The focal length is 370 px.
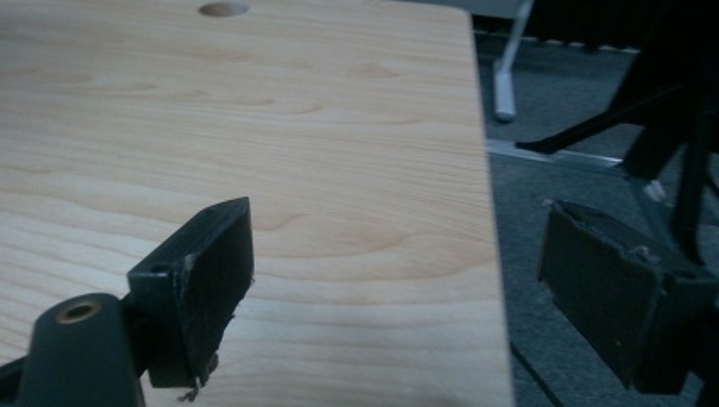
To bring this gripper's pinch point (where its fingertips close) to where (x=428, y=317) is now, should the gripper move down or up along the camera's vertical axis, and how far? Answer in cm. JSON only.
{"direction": "down", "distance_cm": 3.8}

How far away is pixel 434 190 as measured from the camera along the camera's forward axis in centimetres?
19.5

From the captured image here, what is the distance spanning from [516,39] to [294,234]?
1663 millimetres

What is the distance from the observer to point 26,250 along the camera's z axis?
15.7cm

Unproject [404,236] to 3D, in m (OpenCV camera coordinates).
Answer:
(0.021, 0.016, 0.172)

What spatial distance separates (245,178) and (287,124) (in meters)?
0.06

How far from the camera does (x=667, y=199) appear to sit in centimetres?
108.4

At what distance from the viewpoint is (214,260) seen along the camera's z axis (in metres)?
0.07

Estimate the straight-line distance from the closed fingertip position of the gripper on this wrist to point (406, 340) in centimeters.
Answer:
5.1

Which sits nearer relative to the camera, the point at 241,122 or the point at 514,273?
the point at 241,122

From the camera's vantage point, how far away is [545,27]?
5.835 ft

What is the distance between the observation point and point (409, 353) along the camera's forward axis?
133 millimetres

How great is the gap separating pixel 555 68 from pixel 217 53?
1815mm

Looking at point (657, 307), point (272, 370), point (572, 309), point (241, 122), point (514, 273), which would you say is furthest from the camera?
point (514, 273)

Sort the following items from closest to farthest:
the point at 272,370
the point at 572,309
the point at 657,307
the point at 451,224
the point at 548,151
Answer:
the point at 657,307
the point at 572,309
the point at 272,370
the point at 451,224
the point at 548,151

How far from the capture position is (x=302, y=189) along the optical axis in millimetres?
191

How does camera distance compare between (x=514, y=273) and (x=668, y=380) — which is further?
(x=514, y=273)

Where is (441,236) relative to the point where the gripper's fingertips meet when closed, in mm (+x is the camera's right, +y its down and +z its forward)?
(30, 9, 60)

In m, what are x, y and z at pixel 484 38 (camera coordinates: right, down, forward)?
(0.660, -0.869, 1.934)

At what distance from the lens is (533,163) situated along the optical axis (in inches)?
46.90

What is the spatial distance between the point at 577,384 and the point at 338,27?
0.77 meters

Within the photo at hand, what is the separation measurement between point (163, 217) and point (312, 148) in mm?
87

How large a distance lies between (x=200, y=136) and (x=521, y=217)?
972mm

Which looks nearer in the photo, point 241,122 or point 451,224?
point 451,224

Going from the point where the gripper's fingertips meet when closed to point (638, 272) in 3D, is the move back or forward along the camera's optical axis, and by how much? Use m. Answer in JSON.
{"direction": "back", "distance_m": 0.048}

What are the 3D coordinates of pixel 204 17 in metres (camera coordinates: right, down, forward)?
(-0.150, -0.180, 0.356)

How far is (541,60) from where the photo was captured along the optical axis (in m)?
1.77
